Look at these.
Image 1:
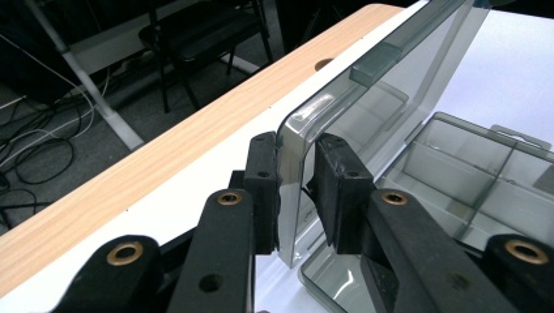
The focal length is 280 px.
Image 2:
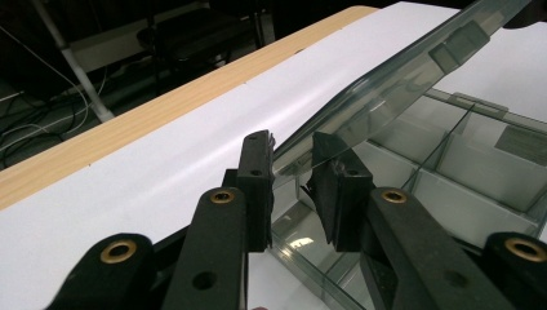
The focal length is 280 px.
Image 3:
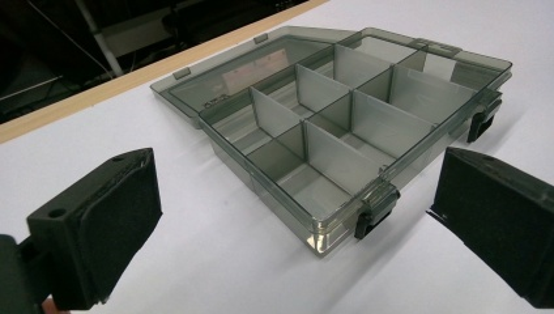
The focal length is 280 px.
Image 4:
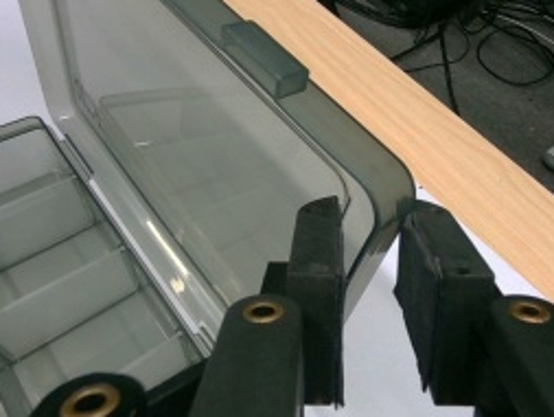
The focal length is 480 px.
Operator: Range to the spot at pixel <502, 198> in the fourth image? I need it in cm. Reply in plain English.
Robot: The depth is 33.2 cm.
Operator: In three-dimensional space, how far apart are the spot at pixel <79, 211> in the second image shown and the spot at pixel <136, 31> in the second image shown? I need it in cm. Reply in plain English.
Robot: Around 140.8 cm, point to point.
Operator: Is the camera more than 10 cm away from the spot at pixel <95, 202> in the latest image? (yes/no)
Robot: Yes.
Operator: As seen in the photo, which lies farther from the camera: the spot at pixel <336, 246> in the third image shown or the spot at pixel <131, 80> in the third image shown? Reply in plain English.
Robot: The farther one is the spot at pixel <131, 80> in the third image shown.
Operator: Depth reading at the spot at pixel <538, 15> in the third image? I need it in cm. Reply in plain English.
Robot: Close to 34.3 cm.
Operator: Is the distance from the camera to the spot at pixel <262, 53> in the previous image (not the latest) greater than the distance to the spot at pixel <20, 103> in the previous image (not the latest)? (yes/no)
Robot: No.
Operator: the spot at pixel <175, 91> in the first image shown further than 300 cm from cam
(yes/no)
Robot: No.
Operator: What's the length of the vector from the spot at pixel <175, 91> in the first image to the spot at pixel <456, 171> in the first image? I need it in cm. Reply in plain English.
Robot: roughly 161.9 cm
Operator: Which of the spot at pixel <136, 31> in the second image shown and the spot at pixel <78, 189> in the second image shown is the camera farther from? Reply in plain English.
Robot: I'd go with the spot at pixel <136, 31> in the second image shown.
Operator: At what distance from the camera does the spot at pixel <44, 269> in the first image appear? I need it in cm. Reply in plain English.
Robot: That's 24.8 cm.
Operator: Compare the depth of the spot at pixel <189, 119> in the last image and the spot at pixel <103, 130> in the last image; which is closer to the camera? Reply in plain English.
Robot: That's the spot at pixel <189, 119> in the last image.
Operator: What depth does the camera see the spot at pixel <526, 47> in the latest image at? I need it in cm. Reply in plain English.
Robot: It's about 154.9 cm away.
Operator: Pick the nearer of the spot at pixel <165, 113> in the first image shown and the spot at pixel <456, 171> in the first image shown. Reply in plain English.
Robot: Looks like the spot at pixel <456, 171> in the first image shown.
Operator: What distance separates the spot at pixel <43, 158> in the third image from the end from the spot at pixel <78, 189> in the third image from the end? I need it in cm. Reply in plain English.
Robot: They're about 11.4 cm apart.
